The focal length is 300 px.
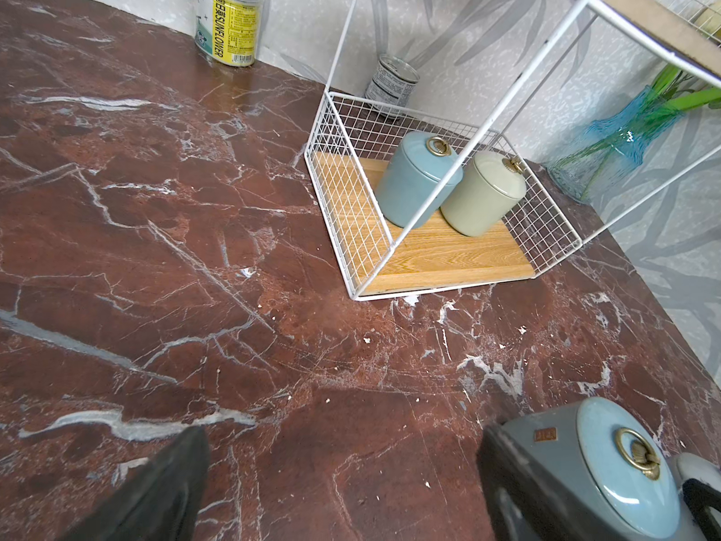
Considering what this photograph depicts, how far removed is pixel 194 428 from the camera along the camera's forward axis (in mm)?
89

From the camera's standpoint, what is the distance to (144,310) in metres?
0.214

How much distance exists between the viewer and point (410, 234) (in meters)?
0.370

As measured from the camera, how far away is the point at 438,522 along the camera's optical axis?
0.752 feet

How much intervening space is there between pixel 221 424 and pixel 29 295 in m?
0.151

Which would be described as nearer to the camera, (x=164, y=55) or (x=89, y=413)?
(x=89, y=413)

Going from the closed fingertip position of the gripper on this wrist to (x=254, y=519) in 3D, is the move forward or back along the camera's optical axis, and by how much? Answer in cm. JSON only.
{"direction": "forward", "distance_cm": 8.8}

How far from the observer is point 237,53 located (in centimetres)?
40.6

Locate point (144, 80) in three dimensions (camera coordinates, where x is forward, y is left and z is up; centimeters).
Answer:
(33.1, 24.8, 20.4)

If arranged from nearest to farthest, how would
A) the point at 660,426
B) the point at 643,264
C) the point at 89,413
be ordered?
1. the point at 89,413
2. the point at 660,426
3. the point at 643,264

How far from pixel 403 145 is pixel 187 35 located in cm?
35.6

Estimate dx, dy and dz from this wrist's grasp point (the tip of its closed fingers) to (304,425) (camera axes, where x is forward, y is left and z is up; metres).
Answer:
(0.128, 0.036, -0.057)

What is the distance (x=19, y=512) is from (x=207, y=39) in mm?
474

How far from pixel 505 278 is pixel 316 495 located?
32.7 centimetres

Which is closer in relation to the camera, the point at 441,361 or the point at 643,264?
the point at 441,361

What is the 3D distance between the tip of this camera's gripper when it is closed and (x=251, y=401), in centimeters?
14.6

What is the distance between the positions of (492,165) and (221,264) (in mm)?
312

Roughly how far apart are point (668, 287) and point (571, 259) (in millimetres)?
296

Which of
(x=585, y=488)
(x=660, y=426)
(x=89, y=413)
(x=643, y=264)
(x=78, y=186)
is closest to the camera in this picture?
(x=89, y=413)

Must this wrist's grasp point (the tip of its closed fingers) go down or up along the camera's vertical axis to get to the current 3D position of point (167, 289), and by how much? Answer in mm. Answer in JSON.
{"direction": "up", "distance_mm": 36}

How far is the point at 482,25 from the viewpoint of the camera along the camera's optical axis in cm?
51.1

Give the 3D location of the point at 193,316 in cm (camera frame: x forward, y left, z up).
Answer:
(22.7, 13.0, -3.4)

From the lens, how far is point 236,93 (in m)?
0.390

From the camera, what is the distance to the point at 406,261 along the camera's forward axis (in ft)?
1.129

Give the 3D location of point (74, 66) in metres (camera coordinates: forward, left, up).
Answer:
(0.299, 0.301, 0.201)

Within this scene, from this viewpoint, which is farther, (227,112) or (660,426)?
(660,426)

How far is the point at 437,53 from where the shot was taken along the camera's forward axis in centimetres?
53.0
